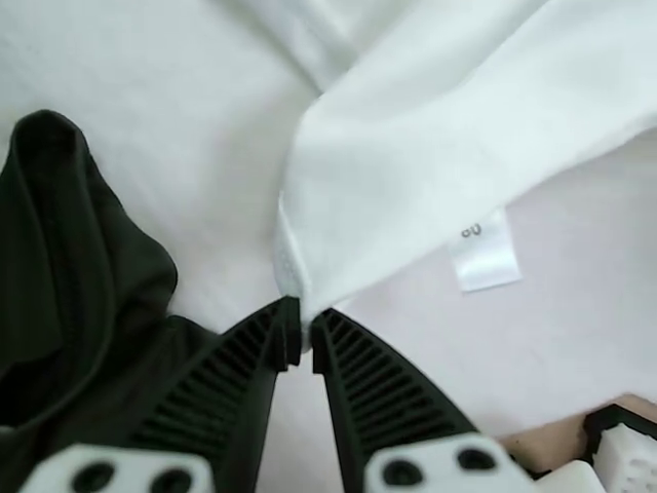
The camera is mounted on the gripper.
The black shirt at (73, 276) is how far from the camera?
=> around 6 inches
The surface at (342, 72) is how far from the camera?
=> around 6 inches
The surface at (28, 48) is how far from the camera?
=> around 6 inches
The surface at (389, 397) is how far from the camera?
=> around 4 inches
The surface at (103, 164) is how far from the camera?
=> around 6 inches
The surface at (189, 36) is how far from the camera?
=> around 6 inches
